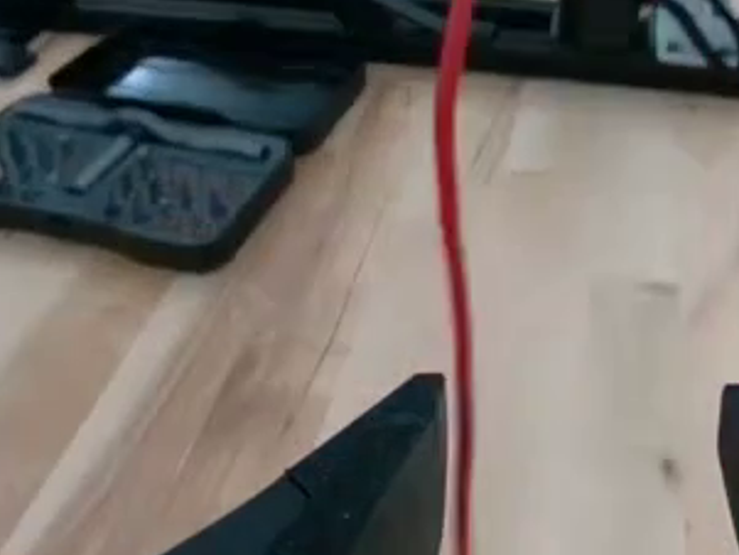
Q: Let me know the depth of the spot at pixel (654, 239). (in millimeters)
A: 363
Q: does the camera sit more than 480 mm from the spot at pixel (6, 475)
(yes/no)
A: no
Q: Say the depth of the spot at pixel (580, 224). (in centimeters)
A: 37.5
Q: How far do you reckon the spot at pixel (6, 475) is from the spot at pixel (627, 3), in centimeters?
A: 38.0
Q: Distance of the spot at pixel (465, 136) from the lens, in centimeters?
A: 43.6
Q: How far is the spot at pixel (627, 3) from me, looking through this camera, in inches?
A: 17.3
